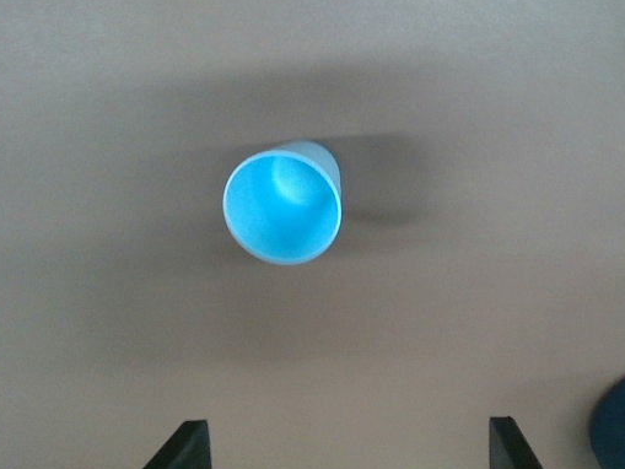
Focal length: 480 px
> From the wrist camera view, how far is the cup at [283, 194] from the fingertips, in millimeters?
261 mm
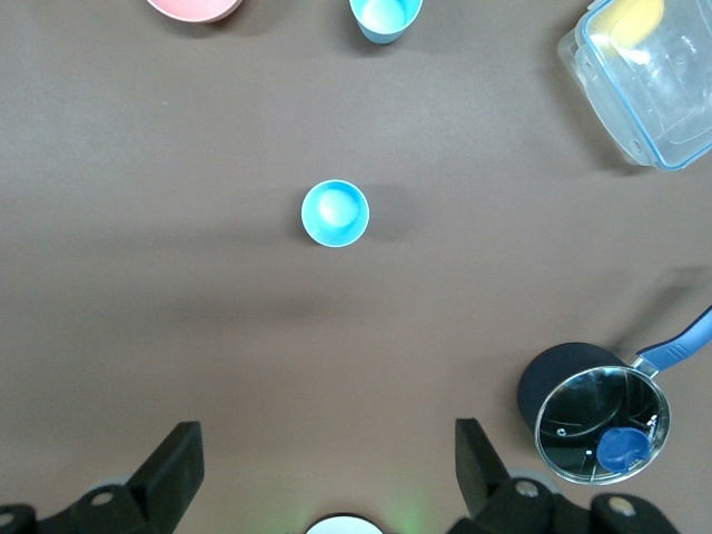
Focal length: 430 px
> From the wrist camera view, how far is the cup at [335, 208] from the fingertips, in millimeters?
420 mm
